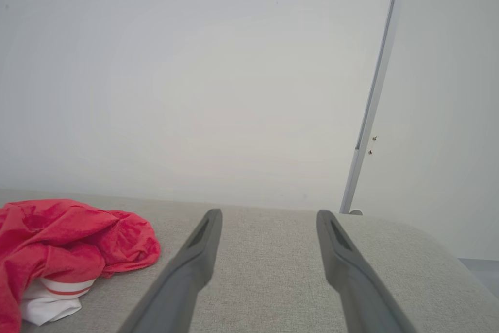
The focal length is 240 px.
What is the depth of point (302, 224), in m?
0.43
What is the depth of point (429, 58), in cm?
59.5
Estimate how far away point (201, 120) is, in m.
0.57
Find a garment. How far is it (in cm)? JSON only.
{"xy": [47, 243], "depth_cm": 22.7}
